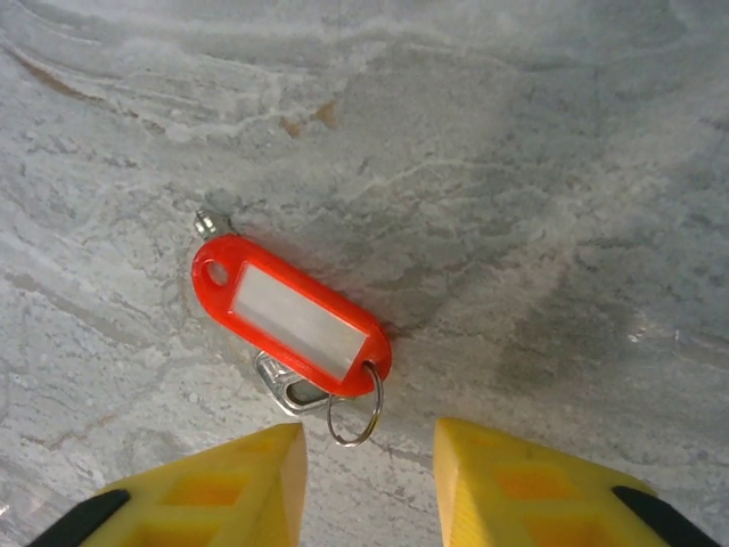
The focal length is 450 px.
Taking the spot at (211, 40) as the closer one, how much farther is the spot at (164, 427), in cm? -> Just about 4.2 cm.
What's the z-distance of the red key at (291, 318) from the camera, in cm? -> Estimated at 9.8 cm.
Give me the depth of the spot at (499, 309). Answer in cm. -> Looks like 8.6 cm.
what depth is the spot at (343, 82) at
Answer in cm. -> Roughly 7.9 cm.
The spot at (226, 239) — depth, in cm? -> That's 9.4 cm.
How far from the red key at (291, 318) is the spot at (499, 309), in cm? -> Best guess: 4.4 cm.
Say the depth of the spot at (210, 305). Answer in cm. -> 10.0 cm, roughly.
